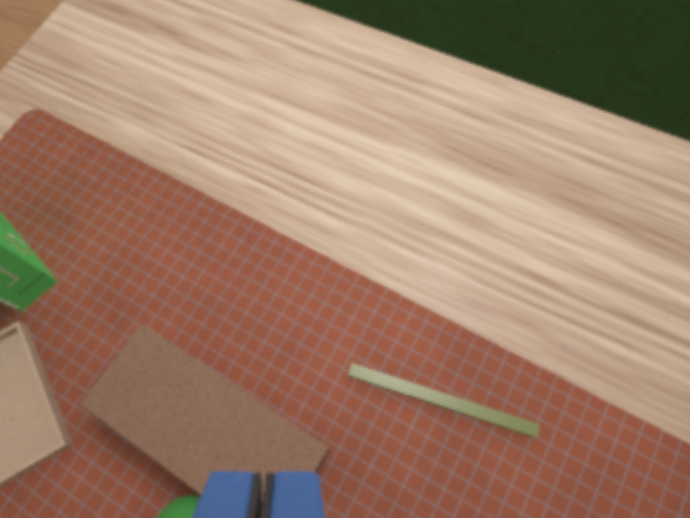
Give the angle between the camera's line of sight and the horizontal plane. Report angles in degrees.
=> Around 69°
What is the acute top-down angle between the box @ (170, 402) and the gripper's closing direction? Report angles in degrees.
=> Around 32°
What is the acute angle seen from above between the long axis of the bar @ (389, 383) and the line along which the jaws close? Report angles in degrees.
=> Around 19°
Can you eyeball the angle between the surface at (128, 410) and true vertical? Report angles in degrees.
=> Around 90°
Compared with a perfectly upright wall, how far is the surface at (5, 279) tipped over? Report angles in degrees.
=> Around 0°
